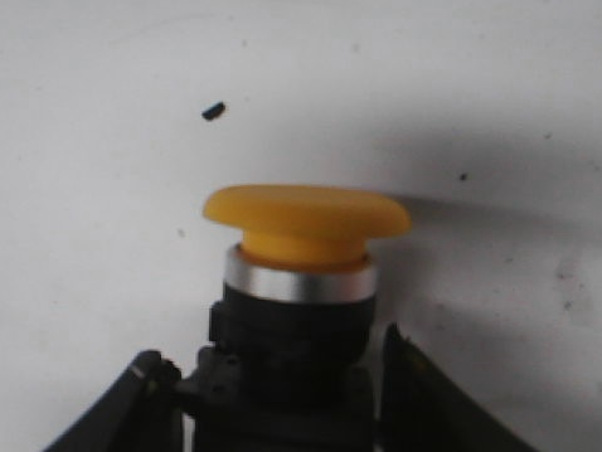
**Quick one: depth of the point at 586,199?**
5.6 inches

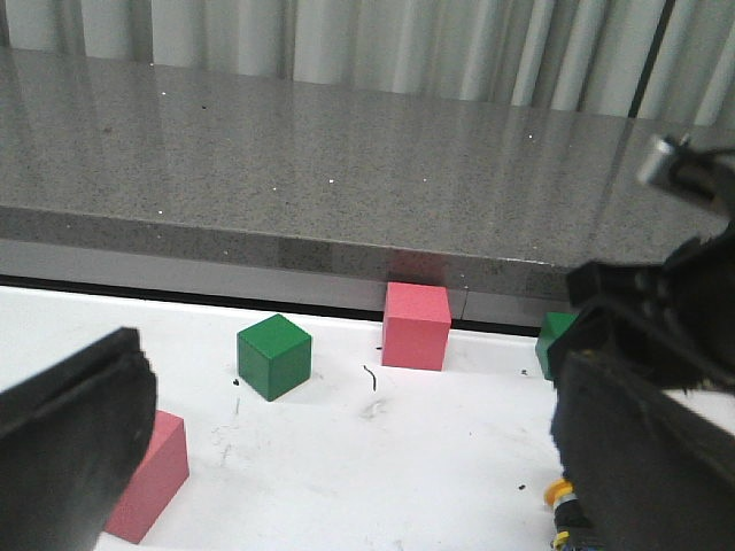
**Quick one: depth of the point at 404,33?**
41.6 inches

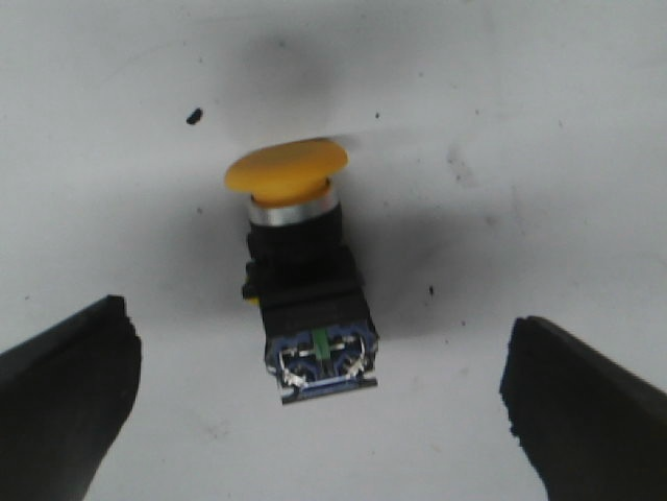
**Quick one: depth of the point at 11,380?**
2.5 inches

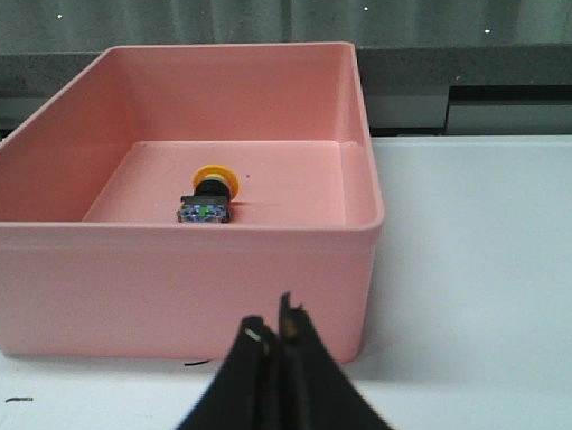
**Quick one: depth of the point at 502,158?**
20.9 inches

